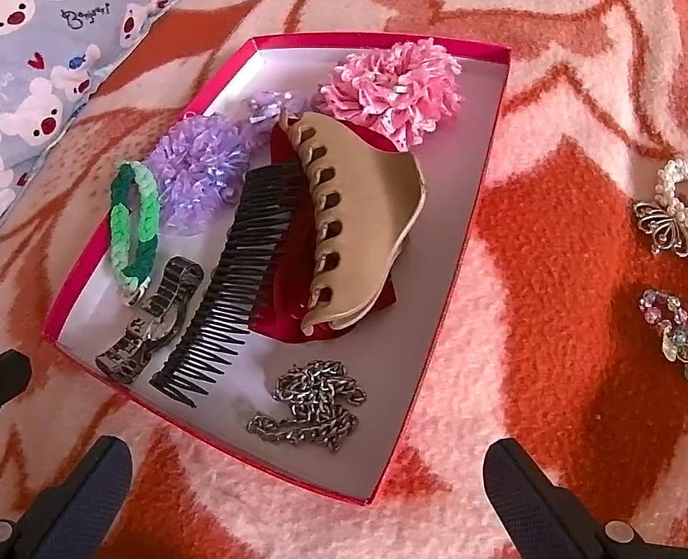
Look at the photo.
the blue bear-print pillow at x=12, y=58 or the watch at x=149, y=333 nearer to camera the watch
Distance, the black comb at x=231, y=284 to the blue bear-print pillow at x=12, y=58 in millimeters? 353 mm
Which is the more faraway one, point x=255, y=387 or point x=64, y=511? point x=255, y=387
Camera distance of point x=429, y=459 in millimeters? 171 mm
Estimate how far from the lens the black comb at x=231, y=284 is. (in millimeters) 218 mm
